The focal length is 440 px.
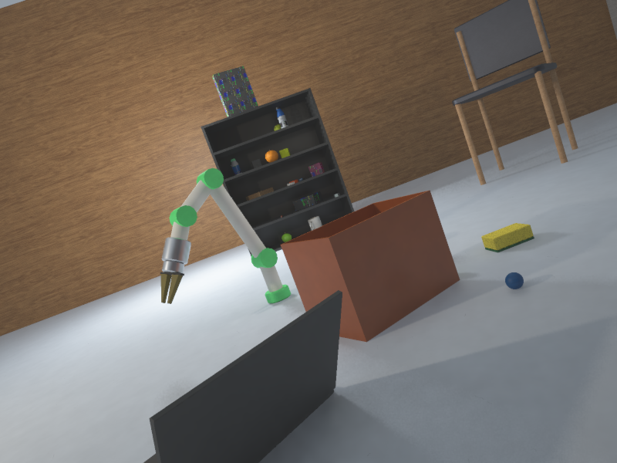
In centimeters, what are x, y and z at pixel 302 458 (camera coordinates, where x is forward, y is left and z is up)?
(57.8, 0.8, -29.6)

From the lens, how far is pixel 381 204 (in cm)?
113.9

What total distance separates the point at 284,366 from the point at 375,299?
0.355 metres

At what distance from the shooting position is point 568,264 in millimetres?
885

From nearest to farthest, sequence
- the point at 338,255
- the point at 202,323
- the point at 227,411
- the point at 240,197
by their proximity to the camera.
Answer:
the point at 227,411 < the point at 338,255 < the point at 202,323 < the point at 240,197

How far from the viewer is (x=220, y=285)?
7.231 feet

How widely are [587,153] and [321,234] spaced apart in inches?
64.91

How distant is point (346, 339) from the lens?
919 millimetres

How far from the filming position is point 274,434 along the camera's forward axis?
616 mm

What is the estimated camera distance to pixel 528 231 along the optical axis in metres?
1.118

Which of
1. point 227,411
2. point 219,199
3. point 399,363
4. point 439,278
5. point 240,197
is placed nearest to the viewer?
point 227,411

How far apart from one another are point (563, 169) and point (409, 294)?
53.66 inches

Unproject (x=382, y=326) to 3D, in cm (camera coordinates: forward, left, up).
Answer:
(89.4, -15.0, -19.2)

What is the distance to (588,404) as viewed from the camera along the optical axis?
48.7 cm

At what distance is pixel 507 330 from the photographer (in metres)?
0.712

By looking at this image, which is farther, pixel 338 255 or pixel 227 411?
pixel 338 255

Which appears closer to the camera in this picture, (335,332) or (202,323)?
(335,332)

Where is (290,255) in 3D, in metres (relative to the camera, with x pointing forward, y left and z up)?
(0.996, 0.041, -0.053)

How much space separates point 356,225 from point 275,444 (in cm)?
42.9

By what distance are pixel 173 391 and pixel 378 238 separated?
1.864ft

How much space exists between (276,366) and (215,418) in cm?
9.8

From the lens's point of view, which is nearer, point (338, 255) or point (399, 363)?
point (399, 363)

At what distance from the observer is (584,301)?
71.5cm
